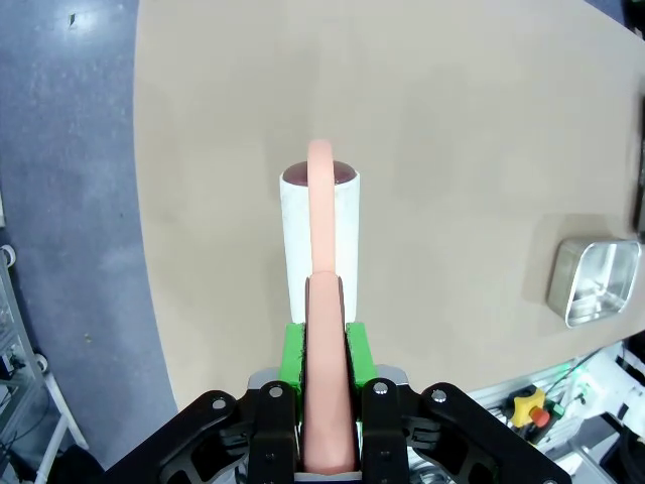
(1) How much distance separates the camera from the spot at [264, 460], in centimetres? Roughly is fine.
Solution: 8 cm
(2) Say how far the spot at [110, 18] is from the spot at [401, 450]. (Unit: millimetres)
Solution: 1268 mm
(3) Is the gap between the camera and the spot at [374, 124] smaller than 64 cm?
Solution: yes
